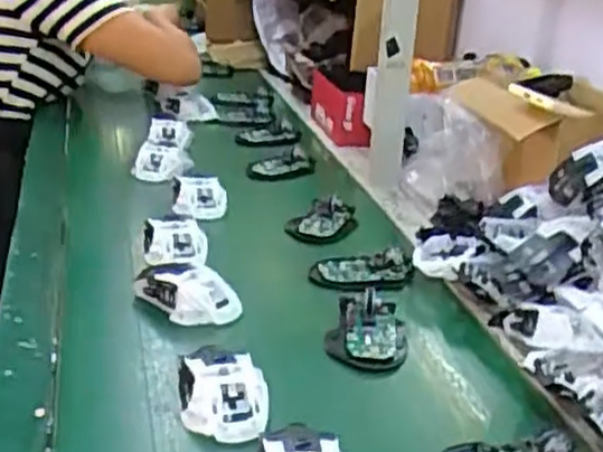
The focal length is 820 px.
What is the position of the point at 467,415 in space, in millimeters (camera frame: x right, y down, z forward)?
(138, 157, 676)

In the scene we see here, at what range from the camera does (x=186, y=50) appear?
135.3 cm

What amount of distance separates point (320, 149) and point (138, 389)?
671mm

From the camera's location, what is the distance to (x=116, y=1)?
1236 millimetres

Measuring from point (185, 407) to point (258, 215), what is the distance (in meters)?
0.435

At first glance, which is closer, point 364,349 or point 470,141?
point 364,349

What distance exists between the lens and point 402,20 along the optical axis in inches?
41.49

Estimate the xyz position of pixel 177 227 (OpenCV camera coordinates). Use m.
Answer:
(-0.133, 0.002, 0.892)

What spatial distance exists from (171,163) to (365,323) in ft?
1.507

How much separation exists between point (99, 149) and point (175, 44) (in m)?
0.240

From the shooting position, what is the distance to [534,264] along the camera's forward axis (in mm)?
786

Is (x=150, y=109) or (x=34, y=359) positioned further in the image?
(x=150, y=109)

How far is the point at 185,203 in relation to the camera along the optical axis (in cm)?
99.0

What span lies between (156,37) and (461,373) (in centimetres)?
79.7

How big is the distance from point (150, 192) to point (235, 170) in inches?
5.15

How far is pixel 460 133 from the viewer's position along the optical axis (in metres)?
0.996

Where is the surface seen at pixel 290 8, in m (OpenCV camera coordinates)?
(-0.022, -0.439, 1.645)

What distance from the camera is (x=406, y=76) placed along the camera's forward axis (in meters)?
1.094

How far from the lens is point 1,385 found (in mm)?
672

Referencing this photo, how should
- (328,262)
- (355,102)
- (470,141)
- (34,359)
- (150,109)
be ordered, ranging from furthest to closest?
(150,109) → (355,102) → (470,141) → (328,262) → (34,359)

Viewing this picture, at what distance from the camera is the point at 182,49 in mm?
1323

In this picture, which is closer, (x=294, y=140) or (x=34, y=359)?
(x=34, y=359)

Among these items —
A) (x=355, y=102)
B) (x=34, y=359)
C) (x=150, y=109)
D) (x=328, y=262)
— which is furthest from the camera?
(x=150, y=109)
